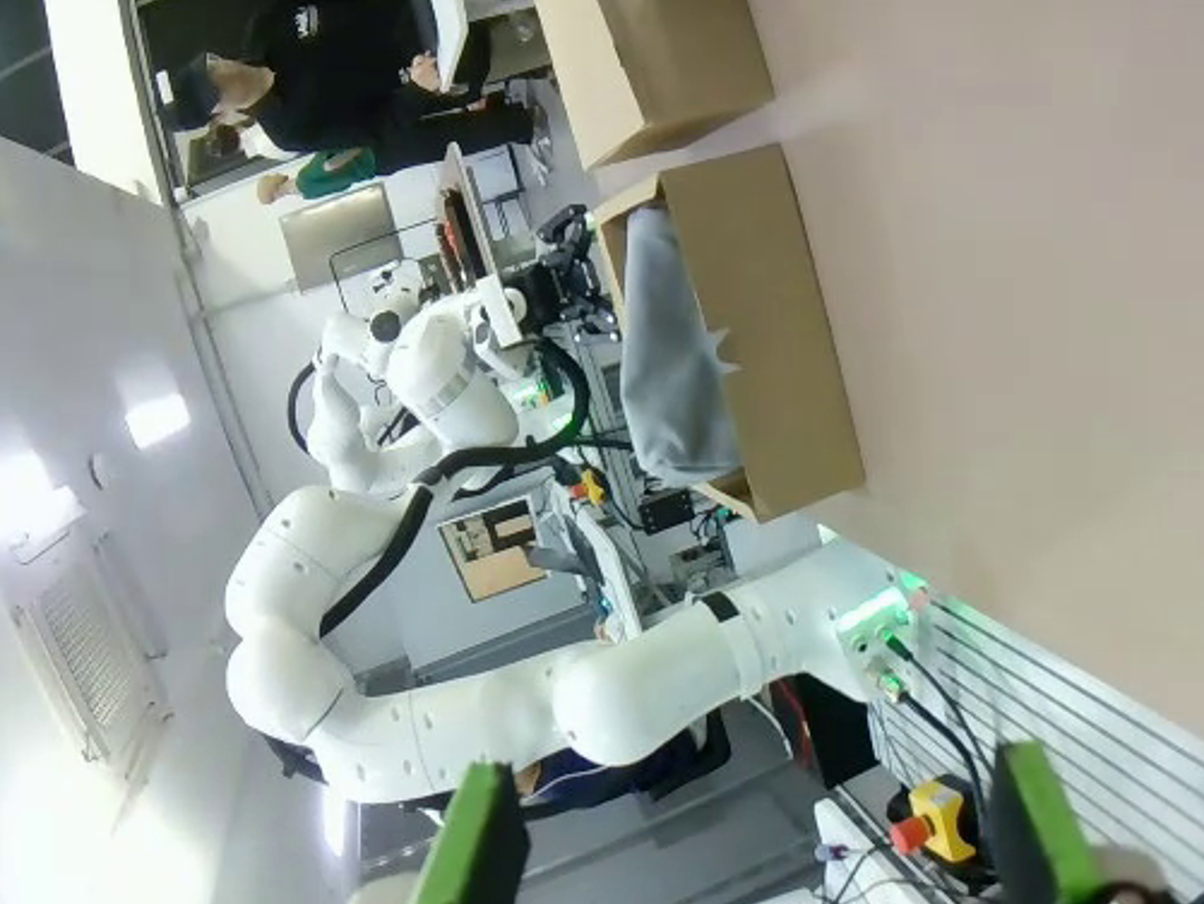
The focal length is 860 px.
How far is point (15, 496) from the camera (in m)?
2.219
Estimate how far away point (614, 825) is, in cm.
447.3
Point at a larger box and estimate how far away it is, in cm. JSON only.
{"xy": [736, 210], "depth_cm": 51.9}
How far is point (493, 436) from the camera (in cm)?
100.3
